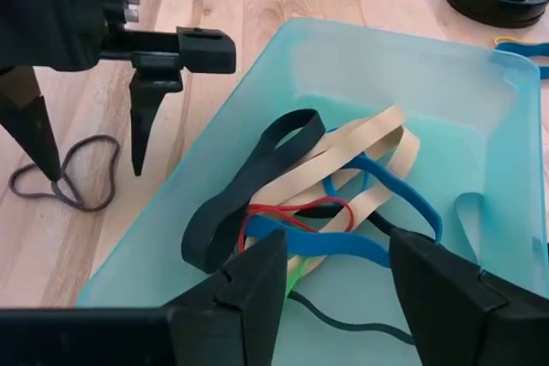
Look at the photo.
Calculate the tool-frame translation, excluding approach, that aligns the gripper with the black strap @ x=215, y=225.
left by 2.4 inches, down by 1.2 inches

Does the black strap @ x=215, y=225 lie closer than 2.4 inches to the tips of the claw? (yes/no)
no

